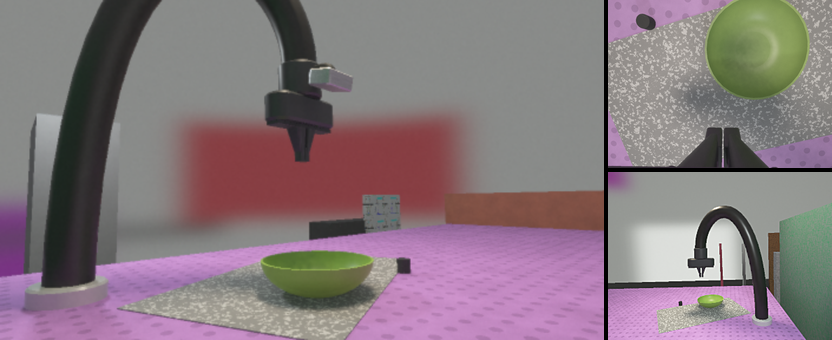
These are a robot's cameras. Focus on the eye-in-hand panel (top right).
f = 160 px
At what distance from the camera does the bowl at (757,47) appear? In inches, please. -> 10.8 inches
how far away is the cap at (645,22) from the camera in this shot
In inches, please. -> 10.1 inches
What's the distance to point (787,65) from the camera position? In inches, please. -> 10.4 inches
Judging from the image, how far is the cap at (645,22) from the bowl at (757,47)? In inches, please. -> 7.3 inches
